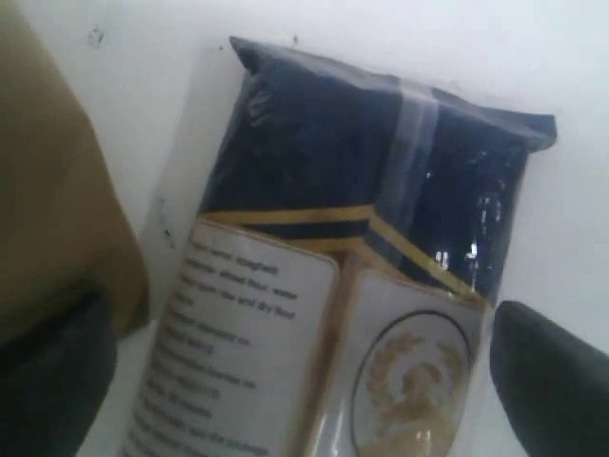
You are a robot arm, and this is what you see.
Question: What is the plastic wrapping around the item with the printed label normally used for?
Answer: holding and protecting food

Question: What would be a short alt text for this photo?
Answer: Dark blue spaghetti packet lying on a white surface

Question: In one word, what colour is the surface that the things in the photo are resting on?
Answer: White

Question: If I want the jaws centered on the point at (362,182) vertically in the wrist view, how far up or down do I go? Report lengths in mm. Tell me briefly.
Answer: It's 37 millimeters up.

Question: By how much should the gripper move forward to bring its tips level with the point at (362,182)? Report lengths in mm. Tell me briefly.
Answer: 10 millimeters from the fingertips.

